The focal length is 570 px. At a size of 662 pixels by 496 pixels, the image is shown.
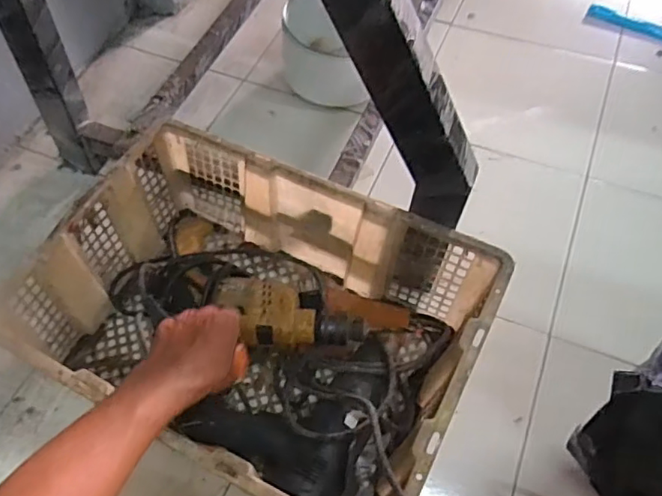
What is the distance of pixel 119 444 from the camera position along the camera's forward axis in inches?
15.00

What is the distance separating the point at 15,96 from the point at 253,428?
0.65m

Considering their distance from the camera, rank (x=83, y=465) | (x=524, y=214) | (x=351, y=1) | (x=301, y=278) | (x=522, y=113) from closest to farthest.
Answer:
1. (x=83, y=465)
2. (x=351, y=1)
3. (x=301, y=278)
4. (x=524, y=214)
5. (x=522, y=113)

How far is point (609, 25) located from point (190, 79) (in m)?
0.80

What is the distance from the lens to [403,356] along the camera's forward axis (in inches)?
29.28

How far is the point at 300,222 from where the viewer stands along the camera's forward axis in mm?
755

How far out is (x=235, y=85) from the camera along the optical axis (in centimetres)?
101.9

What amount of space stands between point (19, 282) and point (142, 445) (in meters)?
0.30

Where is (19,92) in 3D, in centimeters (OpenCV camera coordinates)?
(-49.4, -24.7, 87.2)

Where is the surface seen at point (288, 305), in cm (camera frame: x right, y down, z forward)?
(-5.1, 6.7, 66.1)

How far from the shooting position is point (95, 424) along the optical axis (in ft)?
1.25

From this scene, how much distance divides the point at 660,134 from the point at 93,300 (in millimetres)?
935

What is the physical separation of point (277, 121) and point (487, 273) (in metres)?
0.47

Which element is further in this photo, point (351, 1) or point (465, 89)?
point (465, 89)

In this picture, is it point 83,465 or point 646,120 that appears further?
point 646,120

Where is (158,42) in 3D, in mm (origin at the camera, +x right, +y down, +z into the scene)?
(-316, -375, 1035)

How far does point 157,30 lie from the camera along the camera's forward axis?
1061 mm

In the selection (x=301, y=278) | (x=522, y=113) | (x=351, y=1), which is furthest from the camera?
(x=522, y=113)

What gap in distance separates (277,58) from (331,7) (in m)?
0.55

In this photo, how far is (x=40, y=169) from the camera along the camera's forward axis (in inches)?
34.15

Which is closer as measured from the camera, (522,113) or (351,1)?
(351,1)

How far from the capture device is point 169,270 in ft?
2.33

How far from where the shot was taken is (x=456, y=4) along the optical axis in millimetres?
1162
